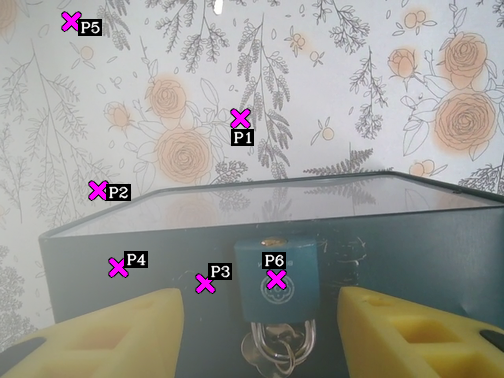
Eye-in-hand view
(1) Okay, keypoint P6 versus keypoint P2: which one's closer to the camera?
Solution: I'd say keypoint P6.
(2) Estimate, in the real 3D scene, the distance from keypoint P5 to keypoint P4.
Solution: Approximately 20.1 centimetres.
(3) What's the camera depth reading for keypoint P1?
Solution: Close to 21.8 centimetres.
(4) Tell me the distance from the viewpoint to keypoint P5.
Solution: It's roughly 21.5 centimetres from the lens.
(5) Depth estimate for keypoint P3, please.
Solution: It's roughly 9.9 centimetres from the lens.
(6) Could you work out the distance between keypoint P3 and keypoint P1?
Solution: approx 14.3 centimetres
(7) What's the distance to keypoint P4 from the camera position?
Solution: It's about 10.2 centimetres away.
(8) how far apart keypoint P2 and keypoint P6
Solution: 19.3 centimetres
